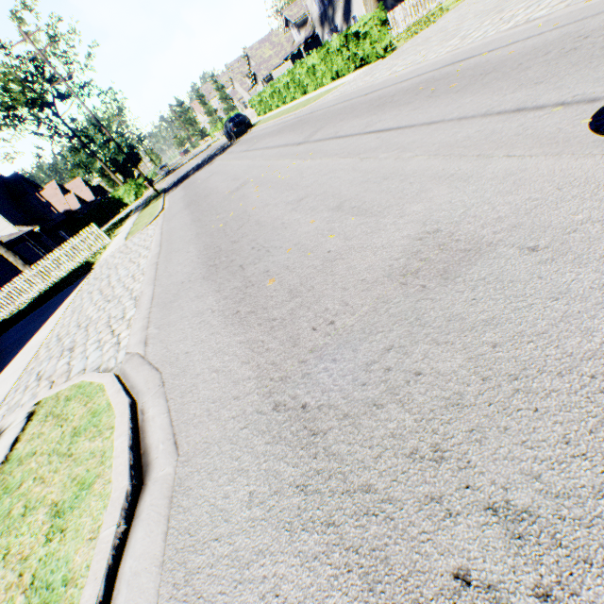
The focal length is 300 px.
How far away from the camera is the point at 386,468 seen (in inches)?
59.6

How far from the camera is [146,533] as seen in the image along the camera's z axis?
6.45 feet

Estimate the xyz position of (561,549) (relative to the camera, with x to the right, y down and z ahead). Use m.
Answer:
(0.90, 0.86, 1.05)

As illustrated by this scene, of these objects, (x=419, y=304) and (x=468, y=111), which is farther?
(x=468, y=111)

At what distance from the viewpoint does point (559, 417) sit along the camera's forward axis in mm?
1312

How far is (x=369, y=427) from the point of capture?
172cm

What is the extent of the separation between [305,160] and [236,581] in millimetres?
7547

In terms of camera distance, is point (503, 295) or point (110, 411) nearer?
point (503, 295)

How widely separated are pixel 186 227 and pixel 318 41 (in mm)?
37793

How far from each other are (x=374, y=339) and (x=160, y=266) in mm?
6202

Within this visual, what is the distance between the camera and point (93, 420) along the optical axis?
10.5 feet

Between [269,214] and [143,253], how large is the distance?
5.53 m

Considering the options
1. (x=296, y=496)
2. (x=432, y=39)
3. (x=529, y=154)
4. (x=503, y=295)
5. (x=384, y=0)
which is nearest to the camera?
(x=296, y=496)

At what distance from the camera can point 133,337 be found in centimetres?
462

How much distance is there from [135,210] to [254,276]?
26659 mm

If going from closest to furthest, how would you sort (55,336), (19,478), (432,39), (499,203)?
(499,203) → (19,478) → (55,336) → (432,39)

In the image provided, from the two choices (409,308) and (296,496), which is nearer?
(296,496)

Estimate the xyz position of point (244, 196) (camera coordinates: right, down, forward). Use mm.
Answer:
(-1481, -2729, 7832)

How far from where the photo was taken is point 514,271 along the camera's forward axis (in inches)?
78.2

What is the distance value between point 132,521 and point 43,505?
1160 mm

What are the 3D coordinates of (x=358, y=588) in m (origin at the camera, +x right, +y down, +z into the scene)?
(0.23, 1.18, 1.24)

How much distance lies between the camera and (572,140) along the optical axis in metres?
2.67

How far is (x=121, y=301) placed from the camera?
21.2ft
